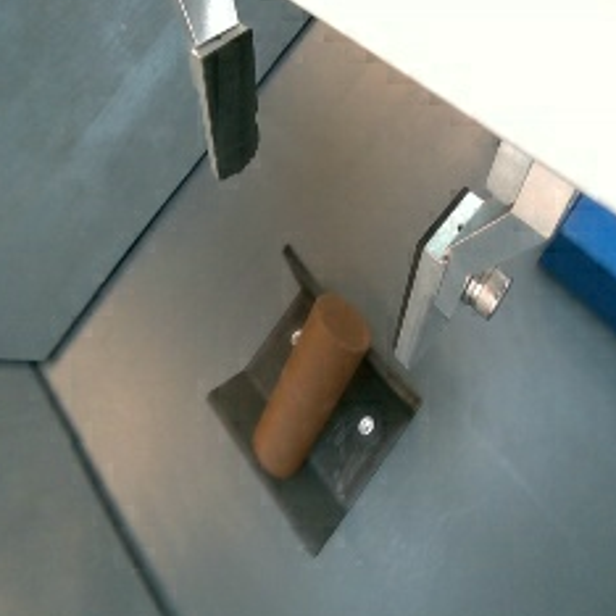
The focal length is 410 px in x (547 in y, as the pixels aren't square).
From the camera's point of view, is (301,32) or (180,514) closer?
(180,514)

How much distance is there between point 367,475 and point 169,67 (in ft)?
1.043

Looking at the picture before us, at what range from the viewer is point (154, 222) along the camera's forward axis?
15.71 inches

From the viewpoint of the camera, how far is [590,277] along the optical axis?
0.944 ft

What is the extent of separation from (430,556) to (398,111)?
28.0cm

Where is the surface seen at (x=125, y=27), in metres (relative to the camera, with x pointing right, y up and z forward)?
(-0.160, 0.184, 0.353)

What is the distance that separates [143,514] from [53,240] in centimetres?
20.3

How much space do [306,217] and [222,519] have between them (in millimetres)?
207

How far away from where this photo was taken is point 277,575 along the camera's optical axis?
0.315m

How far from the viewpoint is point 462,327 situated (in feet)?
1.075

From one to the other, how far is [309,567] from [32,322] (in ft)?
0.988

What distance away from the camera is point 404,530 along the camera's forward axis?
30.6 centimetres

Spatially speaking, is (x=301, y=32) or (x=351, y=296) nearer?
(x=351, y=296)

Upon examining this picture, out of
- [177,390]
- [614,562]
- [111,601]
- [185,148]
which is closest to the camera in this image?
[614,562]

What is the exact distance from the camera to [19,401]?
0.365 meters

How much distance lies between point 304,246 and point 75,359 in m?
0.235

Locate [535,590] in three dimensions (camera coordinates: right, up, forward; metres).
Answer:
(0.157, -0.147, 0.284)

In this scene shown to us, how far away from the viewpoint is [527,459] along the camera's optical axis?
0.301 m

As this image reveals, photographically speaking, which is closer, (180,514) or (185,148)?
(180,514)

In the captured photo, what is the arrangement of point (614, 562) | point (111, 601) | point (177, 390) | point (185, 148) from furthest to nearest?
point (185, 148), point (177, 390), point (111, 601), point (614, 562)

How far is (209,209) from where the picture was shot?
390 mm

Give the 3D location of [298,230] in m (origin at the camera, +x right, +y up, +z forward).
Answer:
(-0.008, 0.052, 0.370)

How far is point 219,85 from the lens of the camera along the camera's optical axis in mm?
136
